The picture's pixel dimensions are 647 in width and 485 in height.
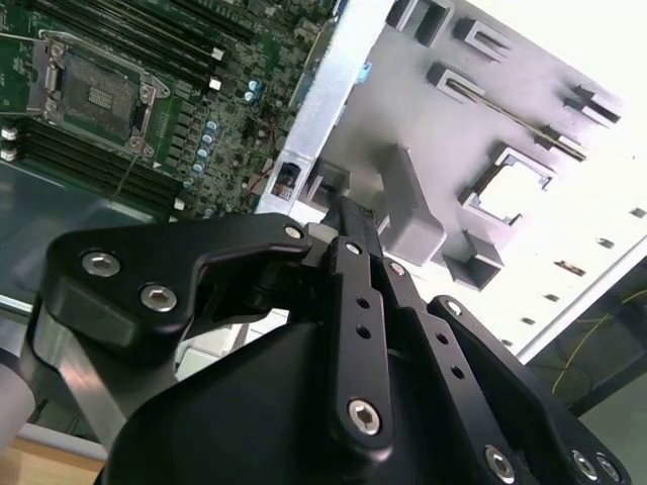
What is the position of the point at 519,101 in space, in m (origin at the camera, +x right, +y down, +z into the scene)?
(0.163, -0.115, 0.328)

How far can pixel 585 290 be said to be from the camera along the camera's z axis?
1.437 ft

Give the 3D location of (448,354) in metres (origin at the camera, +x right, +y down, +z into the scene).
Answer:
(0.028, 0.025, 0.088)

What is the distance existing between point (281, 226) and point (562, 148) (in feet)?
1.00

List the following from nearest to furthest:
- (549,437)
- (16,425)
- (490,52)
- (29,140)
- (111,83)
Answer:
(549,437) < (490,52) < (111,83) < (29,140) < (16,425)

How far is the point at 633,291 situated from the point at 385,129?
59.81 inches

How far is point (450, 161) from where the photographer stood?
358 mm

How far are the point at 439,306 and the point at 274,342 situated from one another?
0.06 m

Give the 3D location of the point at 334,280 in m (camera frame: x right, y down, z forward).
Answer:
(0.003, 0.010, 0.099)

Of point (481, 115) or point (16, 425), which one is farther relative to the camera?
point (16, 425)

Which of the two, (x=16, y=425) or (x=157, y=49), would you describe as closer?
(x=157, y=49)

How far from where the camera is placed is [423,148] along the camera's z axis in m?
0.35

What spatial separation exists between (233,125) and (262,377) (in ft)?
0.98

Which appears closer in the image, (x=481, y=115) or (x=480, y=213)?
(x=481, y=115)

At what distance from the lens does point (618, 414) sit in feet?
5.49

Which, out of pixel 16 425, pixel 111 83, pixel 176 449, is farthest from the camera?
pixel 16 425

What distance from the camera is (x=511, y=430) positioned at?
91 mm

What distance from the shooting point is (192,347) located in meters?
0.27

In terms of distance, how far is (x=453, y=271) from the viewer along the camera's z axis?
1.296 feet

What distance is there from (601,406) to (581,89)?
1.95 m

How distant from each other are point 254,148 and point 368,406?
308mm

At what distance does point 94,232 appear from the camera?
0.08 m

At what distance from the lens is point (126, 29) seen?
0.30m
